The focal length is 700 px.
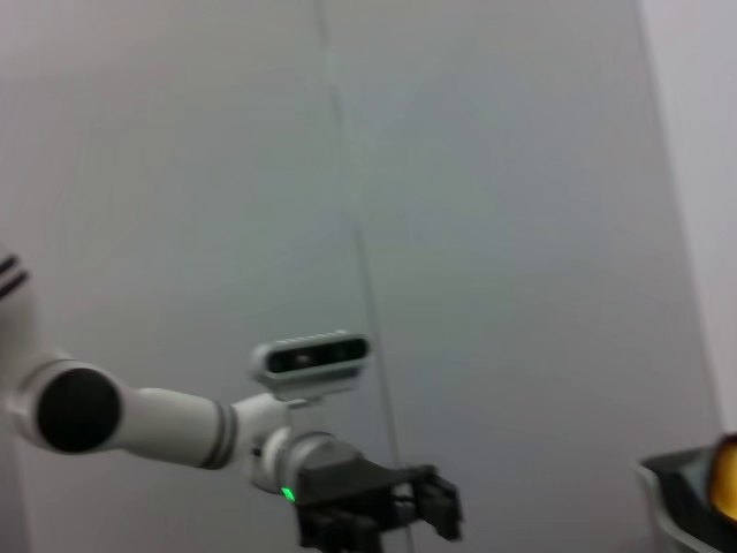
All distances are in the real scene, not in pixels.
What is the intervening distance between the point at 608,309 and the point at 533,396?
14.1cm

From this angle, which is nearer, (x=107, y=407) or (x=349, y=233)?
(x=107, y=407)

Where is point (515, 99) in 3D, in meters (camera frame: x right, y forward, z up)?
(0.167, 0.839, 0.214)

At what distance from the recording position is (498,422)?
833 millimetres

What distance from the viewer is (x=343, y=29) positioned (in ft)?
2.623

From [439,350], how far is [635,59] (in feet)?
1.410

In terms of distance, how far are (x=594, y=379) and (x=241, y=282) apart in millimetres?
439

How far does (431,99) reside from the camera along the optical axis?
0.820 m

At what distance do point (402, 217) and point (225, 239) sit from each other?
0.206m

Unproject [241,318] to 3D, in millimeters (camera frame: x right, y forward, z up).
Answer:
(-152, 789, -45)

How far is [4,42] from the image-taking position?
74.2 cm

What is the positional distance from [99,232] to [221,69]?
22.2 cm

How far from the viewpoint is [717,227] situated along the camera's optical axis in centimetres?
78.9

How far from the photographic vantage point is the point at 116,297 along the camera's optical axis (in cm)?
76.3

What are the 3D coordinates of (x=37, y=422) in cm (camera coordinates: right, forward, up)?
(-22.0, 45.7, -9.3)

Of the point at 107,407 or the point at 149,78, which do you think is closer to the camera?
the point at 107,407

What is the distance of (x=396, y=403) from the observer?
32.22 inches

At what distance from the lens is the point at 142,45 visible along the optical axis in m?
0.759

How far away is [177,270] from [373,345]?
0.238 meters

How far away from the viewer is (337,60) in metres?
0.798
